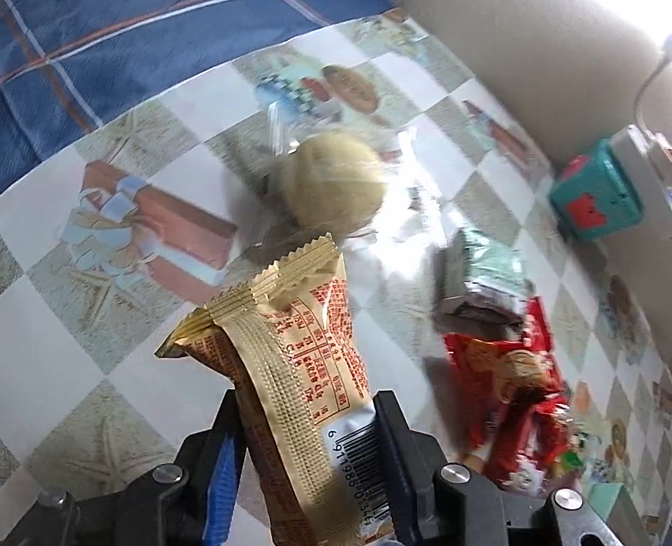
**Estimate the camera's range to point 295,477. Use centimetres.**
9.1 cm

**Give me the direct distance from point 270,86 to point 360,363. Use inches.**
8.3 in

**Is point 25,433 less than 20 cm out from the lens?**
yes

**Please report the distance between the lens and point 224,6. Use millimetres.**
262 mm

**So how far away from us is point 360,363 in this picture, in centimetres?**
11.3 cm

